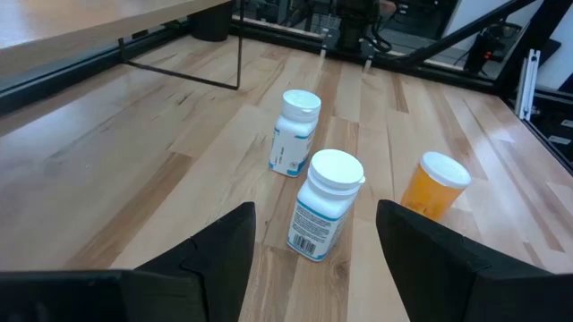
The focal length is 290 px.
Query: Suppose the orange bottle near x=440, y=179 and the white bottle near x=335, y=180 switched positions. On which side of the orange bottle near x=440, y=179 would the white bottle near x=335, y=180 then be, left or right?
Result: right
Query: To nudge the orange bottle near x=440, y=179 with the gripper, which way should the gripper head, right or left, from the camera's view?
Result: right
